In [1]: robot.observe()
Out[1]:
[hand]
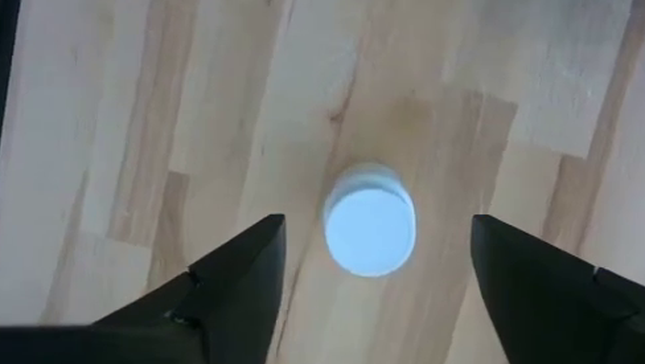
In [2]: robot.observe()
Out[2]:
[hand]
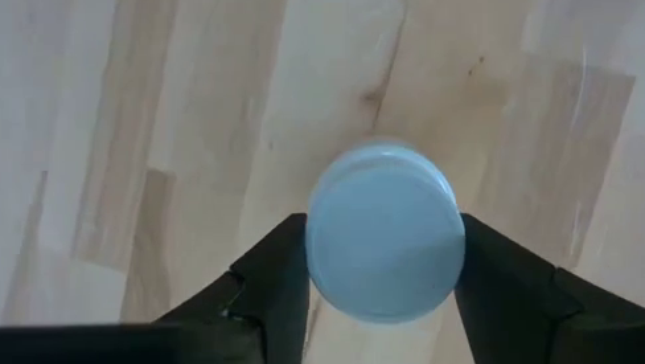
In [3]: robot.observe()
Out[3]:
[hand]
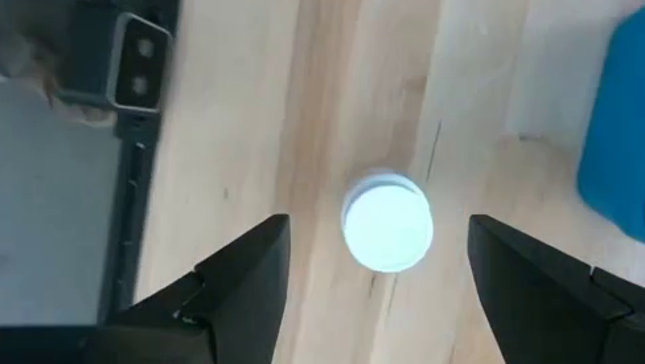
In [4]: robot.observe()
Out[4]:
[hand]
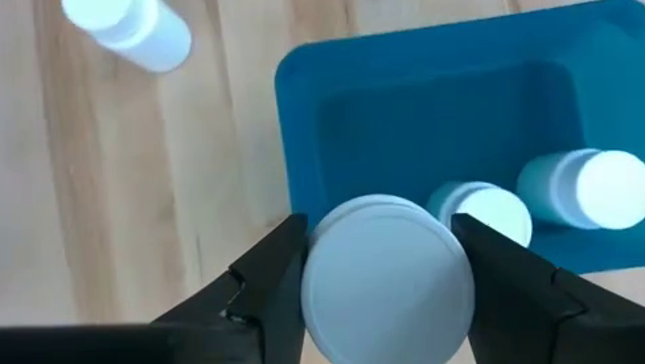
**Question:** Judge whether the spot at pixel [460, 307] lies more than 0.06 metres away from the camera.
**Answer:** Yes

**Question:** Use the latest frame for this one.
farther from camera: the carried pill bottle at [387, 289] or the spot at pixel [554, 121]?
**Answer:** The spot at pixel [554, 121]

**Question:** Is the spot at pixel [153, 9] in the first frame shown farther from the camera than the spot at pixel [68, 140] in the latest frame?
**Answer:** No

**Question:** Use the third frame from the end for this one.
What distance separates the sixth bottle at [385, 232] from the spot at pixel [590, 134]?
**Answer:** ~0.109 metres

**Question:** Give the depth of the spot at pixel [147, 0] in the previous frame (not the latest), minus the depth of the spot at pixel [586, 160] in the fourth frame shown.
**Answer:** 0.041 metres

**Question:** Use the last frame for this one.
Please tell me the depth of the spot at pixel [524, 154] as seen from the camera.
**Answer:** ~0.257 metres

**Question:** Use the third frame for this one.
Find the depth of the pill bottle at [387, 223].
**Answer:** ~0.173 metres

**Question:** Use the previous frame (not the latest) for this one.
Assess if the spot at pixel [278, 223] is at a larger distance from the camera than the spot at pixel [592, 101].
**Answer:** No

